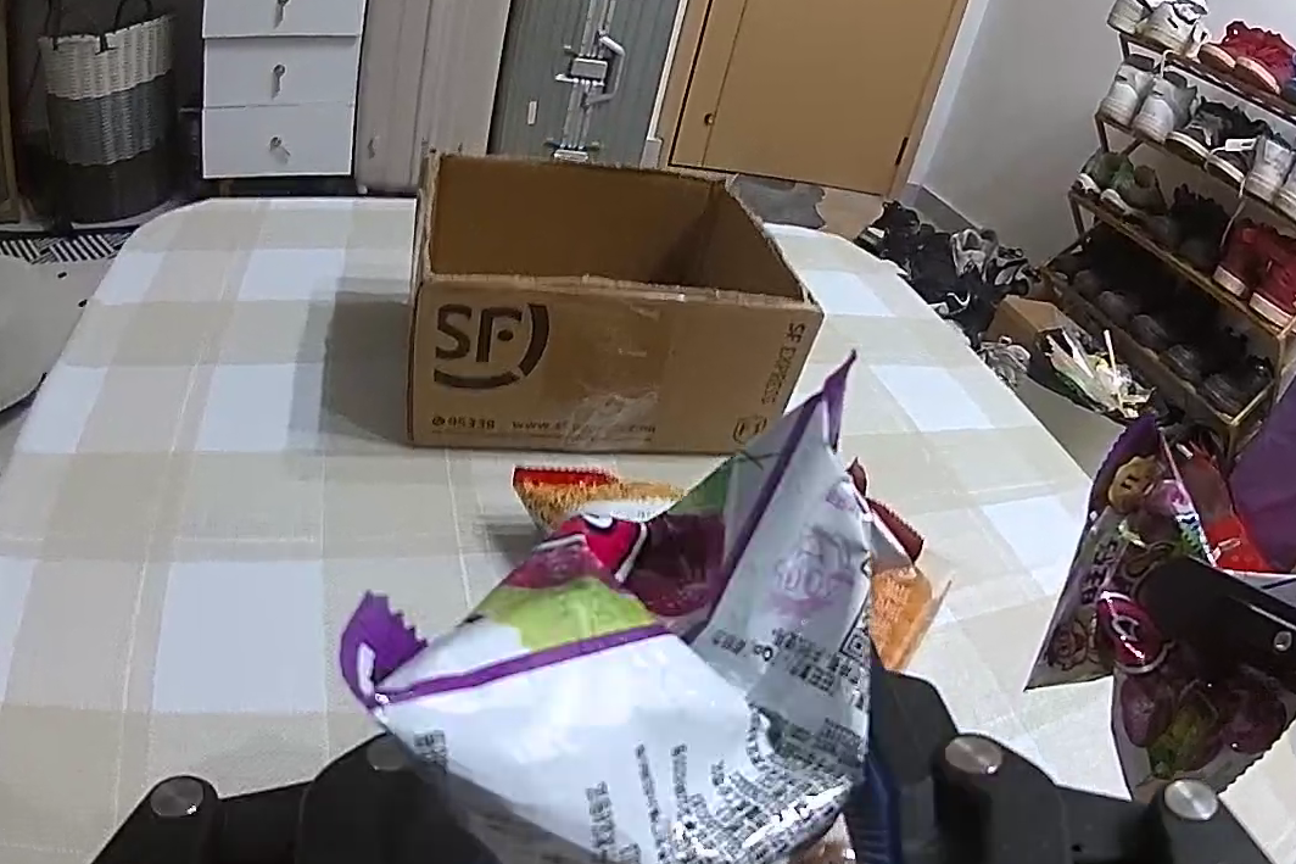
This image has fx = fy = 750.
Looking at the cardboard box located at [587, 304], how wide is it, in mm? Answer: 226
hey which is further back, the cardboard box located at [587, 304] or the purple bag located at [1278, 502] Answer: purple bag
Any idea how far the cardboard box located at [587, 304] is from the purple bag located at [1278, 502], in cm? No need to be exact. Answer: 186
